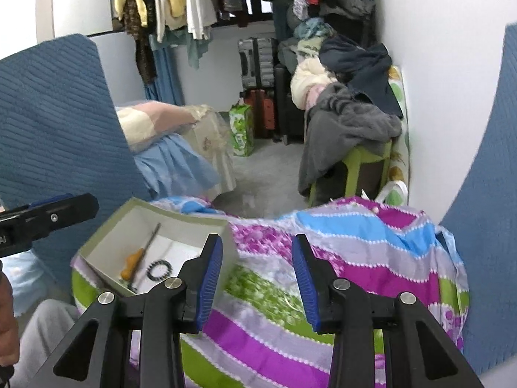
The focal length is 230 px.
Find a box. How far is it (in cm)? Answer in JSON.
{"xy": [240, 114], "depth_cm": 149.9}
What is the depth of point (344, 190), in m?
1.005
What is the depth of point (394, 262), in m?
0.356
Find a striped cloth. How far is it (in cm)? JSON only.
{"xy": [256, 358], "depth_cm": 25.4}
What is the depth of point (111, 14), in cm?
155.0
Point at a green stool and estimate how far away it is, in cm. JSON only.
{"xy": [358, 155], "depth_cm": 72.2}
